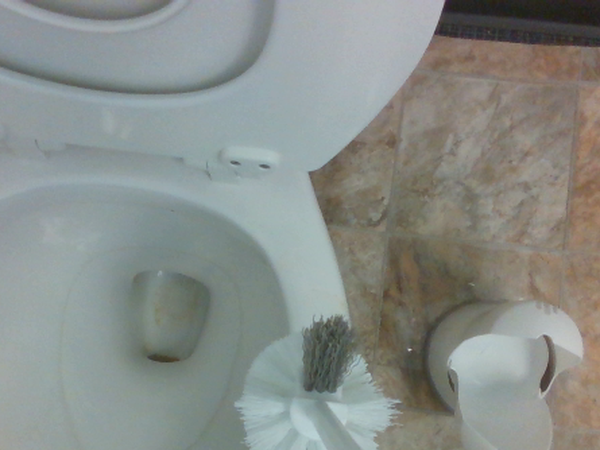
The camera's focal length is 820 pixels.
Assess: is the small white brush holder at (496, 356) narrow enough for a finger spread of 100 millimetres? No
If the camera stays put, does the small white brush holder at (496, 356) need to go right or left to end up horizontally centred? Left
